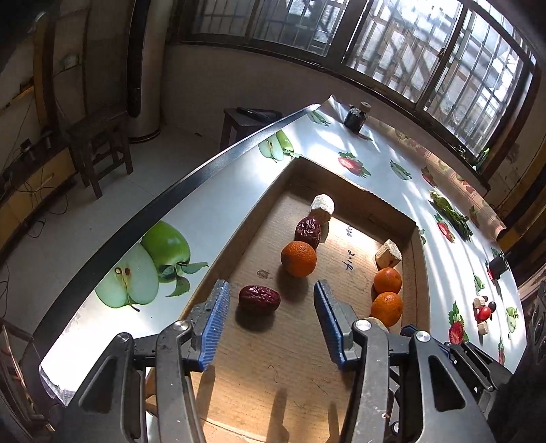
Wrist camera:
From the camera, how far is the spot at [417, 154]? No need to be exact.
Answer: 54 centimeters
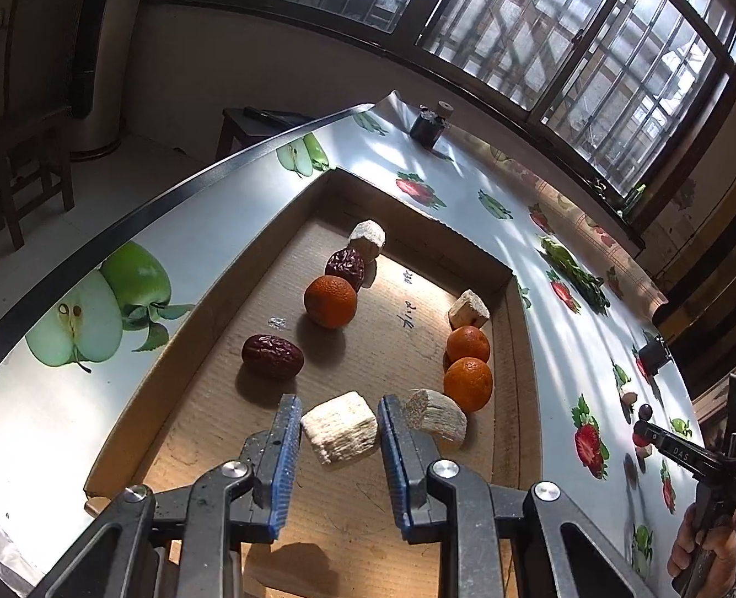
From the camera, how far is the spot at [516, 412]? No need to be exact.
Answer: 21 centimeters
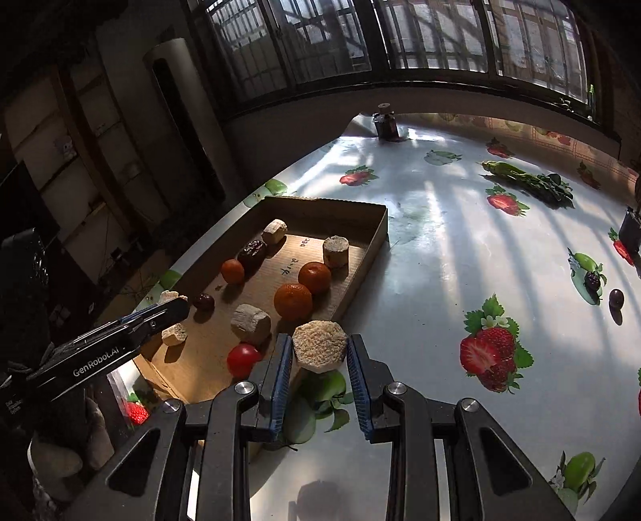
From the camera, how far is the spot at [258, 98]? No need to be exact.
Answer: 150 centimeters
